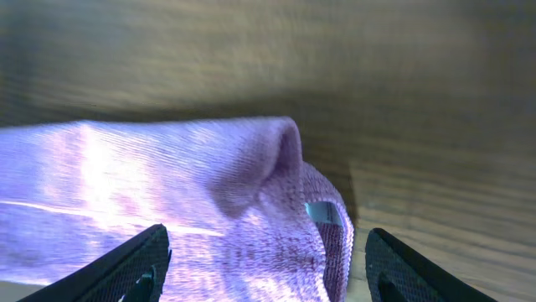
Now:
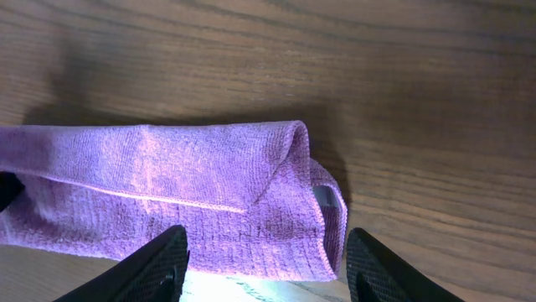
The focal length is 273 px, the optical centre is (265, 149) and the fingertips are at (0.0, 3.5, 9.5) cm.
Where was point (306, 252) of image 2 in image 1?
[300, 291]
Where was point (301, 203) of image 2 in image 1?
[293, 227]
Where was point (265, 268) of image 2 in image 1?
out of view
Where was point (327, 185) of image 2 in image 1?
[327, 201]
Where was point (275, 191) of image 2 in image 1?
[259, 209]
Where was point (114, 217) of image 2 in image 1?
[63, 236]
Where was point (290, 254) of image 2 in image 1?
[279, 292]
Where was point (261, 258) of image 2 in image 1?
[243, 294]
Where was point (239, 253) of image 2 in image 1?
[214, 286]
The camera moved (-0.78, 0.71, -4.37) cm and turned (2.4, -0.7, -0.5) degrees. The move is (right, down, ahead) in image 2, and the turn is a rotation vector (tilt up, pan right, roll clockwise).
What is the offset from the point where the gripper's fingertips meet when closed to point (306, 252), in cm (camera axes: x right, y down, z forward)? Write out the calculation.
Same point in image 1: (300, 291)
Lens distortion: small
Without the rotation = (300, 291) rotated by (-2.4, 0.7, 0.5) degrees = (303, 306)
Disparity in y = 306 - 252 = 54 px
Pixels from centre = 306 - 149 = 157 px
Depth = (focal length · move down - pixels from centre · move ahead) / disparity = (273 · 0.71 - 157 · (-4.37)) / 54 = (193.83 - (-686.09)) / 54 = 879.92 / 54 = 16.3 cm
Right of the camera = (x - centre x) · depth / focal length = (306 - 265) · 16.3 / 273 = 2.4 cm
Down from the camera = (y - centre y) · depth / focal length = (252 - 149) · 16.3 / 273 = 6.1 cm
From the fingertips = (right, down, depth) - fingertips = (2.4, 6.1, 16.3) - (0.0, 3.5, 9.5) = (2.4, 2.6, 6.8) cm
Would closing now pinch that exact spot? no
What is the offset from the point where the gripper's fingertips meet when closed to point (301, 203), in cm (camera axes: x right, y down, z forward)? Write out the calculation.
Same point in image 1: (293, 227)
Lens distortion: small
Without the rotation = (293, 227) rotated by (-2.4, 0.7, 0.5) degrees = (296, 240)
Disparity in y = 240 - 203 = 37 px
Pixels from centre = 240 - 149 = 91 px
Depth = (focal length · move down - pixels from centre · move ahead) / disparity = (273 · 0.71 - 91 · (-4.37)) / 37 = (193.83 - (-397.67)) / 37 = 591.5 / 37 = 16.0 cm
Right of the camera = (x - centre x) · depth / focal length = (301 - 265) · 16.0 / 273 = 2.1 cm
Down from the camera = (y - centre y) · depth / focal length = (203 - 149) · 16.0 / 273 = 3.2 cm
From the fingertips = (right, down, depth) - fingertips = (2.1, 3.2, 16.0) - (0.0, 3.5, 9.5) = (2.1, -0.3, 6.5) cm
Would closing now pinch that exact spot? no
